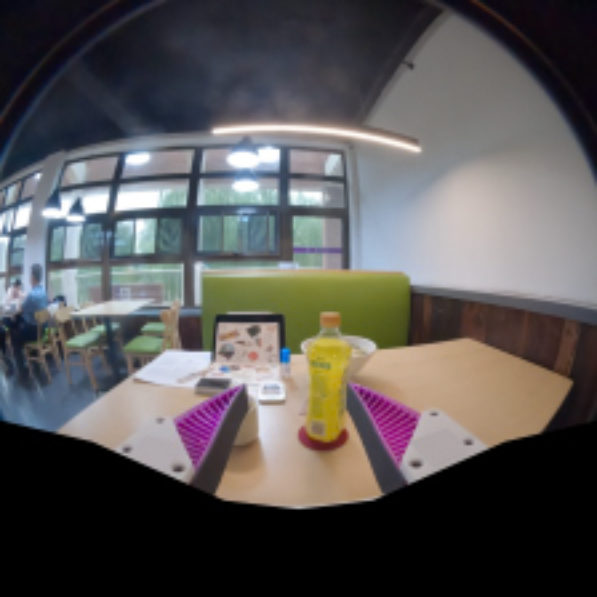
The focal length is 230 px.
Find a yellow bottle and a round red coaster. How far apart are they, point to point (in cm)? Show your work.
Yellow bottle: at (329, 379), depth ≈ 29.9 cm
Round red coaster: at (323, 446), depth ≈ 32.5 cm
Offset across the image ≈ 13.4 cm
Depth offset = 32.5 - 29.9 = 2.6 cm
Distance = sqrt(offset across the image^2 + depth offset^2) = sqrt(13.4^2 + 2.6^2) = 13.6 cm
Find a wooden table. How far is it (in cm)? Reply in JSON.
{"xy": [454, 379], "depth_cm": 52.2}
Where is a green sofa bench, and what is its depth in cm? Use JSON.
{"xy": [310, 302], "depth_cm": 138.7}
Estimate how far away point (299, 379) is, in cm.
61.5
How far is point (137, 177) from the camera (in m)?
2.422
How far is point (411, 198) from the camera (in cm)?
171.9
